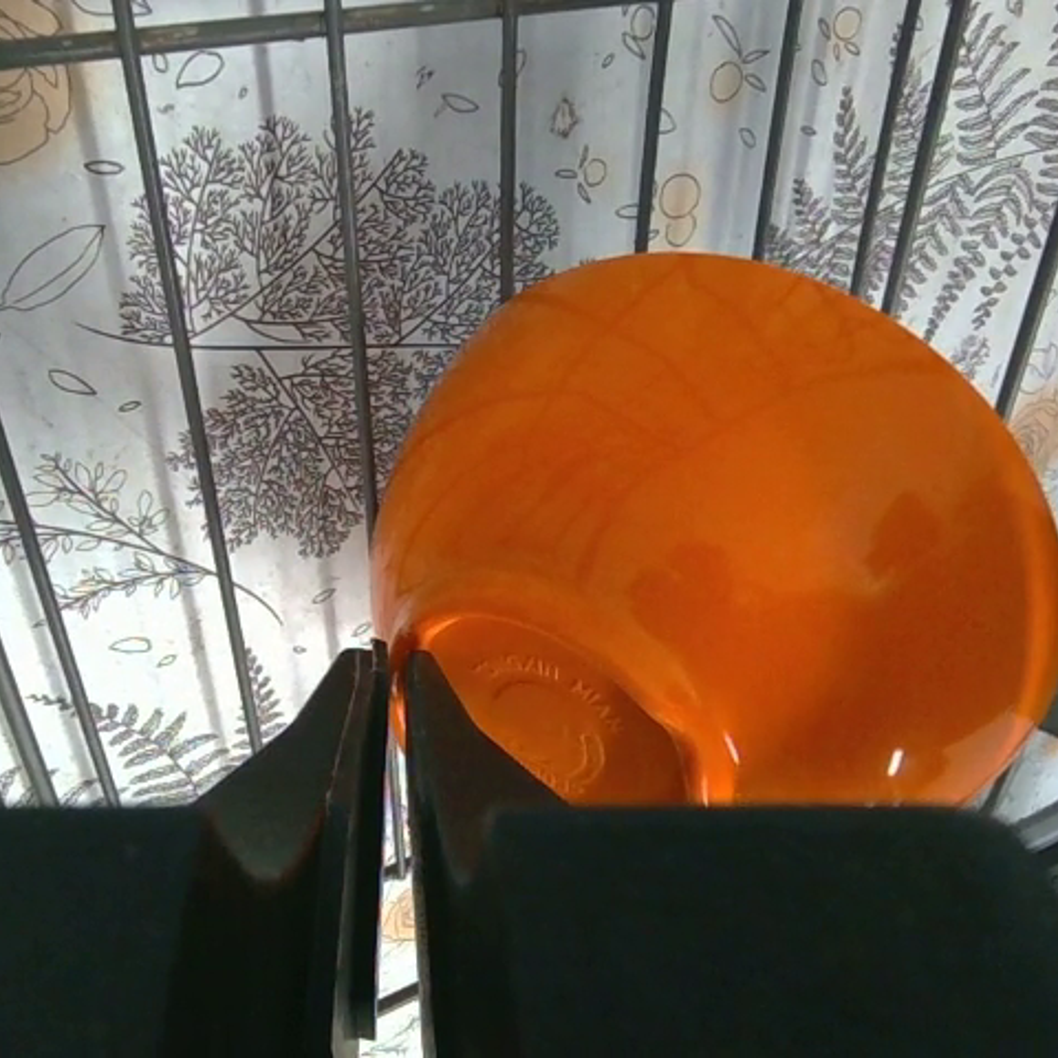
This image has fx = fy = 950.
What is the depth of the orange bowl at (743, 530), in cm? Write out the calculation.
True size ≈ 9.2 cm
Edge pixels: (378, 526), (1056, 530)
Apparent size = √((1056 − 378)² + (530 − 526)²) = 678 px
Distance = focal length × true size ÷ apparent size = 950 × 9.2 ÷ 678 = 12.9 cm
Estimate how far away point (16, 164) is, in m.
0.15
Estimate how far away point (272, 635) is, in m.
0.22
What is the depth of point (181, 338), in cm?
17.4
